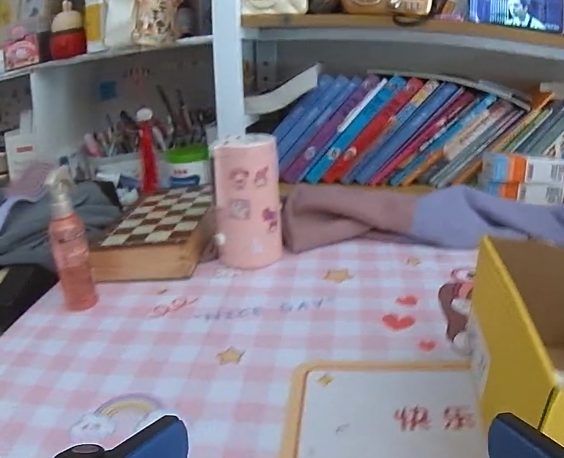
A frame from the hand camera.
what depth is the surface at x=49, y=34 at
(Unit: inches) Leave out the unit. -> 32.3
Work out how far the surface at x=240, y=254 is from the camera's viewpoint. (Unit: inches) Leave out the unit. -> 24.4
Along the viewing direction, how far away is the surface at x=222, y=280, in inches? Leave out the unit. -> 23.6
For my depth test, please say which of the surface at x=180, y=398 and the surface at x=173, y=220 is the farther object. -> surface at x=173, y=220
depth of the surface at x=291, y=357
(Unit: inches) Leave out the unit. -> 17.4
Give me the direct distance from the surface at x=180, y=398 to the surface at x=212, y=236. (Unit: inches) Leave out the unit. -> 13.6
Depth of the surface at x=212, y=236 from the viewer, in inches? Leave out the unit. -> 28.0
